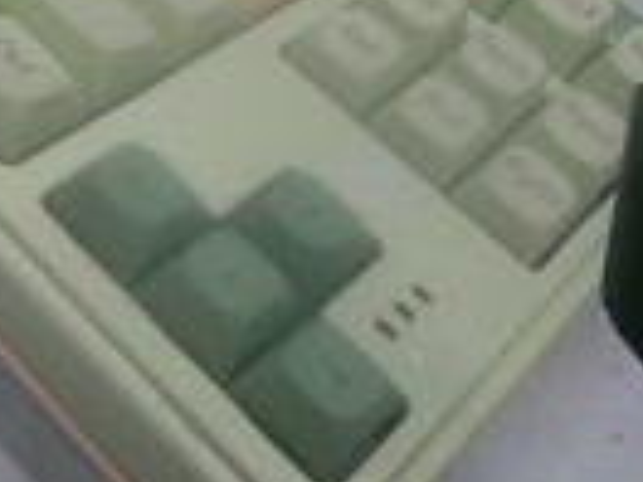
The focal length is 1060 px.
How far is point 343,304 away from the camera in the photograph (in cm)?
16.2

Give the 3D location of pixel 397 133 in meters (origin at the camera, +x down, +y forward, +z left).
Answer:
(-0.019, 0.184, -0.012)

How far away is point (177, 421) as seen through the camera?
14.3cm

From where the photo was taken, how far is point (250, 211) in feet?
0.530

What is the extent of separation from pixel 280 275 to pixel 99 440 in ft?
0.112

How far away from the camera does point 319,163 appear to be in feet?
0.580

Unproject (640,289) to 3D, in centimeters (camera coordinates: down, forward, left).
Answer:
(0.4, 10.2, -2.8)

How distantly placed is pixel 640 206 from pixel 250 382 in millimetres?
63

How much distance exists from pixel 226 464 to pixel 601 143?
9.2 cm

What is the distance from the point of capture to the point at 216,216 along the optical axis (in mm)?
162

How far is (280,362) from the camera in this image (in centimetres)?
14.5

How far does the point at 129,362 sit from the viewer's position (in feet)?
0.473

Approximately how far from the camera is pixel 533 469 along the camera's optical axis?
19.1cm

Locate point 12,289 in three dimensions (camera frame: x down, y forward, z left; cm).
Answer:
(0.7, 14.7, 4.4)

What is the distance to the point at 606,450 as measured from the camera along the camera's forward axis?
0.200 metres

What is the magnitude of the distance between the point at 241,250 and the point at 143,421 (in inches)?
1.10

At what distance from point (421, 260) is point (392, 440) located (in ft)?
0.107
